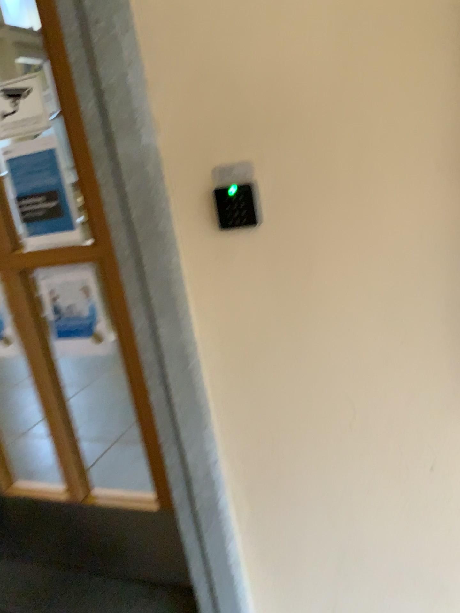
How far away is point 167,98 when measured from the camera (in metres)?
1.01

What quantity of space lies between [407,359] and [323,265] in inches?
9.7

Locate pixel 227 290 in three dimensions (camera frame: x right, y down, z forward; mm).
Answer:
(-3, -21, 1093)

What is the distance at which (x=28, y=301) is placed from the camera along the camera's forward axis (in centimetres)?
166

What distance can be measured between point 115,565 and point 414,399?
1.37m

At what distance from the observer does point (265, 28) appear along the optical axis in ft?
2.99

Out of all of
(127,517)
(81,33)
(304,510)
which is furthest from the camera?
(127,517)

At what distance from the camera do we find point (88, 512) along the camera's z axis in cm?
180

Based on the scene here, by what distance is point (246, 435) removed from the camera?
3.86 ft

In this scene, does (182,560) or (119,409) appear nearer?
(182,560)

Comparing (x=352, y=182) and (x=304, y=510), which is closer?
(x=352, y=182)

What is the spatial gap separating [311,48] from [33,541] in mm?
1940

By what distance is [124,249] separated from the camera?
1.10 metres

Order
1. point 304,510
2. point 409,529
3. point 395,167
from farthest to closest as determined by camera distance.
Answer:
point 304,510
point 409,529
point 395,167

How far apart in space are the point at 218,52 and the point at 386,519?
3.36ft

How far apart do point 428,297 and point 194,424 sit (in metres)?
0.58

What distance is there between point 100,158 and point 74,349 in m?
0.77

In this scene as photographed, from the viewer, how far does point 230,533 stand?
1262 mm

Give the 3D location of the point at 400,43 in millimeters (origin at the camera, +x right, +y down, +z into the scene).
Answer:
(284, -426, 849)

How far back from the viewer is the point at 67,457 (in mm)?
1740

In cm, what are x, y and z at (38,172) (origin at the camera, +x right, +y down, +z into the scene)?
(-55, -37, 148)

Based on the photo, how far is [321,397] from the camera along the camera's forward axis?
1088mm

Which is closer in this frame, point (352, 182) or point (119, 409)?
point (352, 182)
